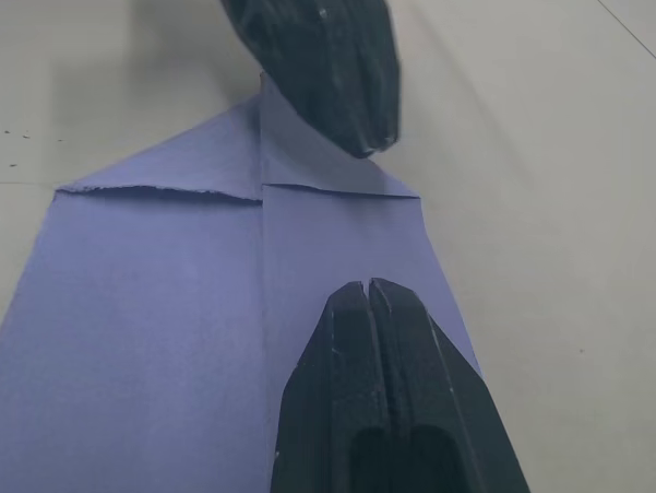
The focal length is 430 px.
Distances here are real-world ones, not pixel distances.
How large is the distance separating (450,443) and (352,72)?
8.2 cm

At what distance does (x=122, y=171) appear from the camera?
0.362 ft

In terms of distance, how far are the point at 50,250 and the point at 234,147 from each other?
5.3 centimetres

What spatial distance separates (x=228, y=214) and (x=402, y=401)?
6.6cm

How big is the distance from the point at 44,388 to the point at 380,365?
0.209ft

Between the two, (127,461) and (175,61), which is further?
(175,61)

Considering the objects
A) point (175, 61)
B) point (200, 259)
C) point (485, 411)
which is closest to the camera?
point (485, 411)

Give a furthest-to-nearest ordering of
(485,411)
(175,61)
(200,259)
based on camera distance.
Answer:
(175,61)
(200,259)
(485,411)

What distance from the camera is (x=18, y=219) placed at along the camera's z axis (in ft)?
0.316

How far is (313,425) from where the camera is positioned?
5.9cm

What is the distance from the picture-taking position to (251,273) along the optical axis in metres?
0.101

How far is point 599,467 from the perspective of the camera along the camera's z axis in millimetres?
100

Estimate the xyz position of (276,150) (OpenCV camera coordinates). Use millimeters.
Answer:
(-15, -27, 122)

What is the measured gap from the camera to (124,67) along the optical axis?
132 millimetres

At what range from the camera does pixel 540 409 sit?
104 millimetres

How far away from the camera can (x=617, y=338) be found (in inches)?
4.90

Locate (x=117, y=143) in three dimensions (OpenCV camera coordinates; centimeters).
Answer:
(-5.7, -2.8, 11.5)

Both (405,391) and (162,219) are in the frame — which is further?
(162,219)

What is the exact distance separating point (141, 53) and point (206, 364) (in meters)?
0.105

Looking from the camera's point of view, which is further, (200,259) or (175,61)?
(175,61)

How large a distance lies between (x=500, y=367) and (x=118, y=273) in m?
0.095

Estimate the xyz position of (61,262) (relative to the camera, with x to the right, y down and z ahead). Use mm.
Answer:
(-59, 4, 94)

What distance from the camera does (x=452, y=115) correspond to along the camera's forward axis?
164mm
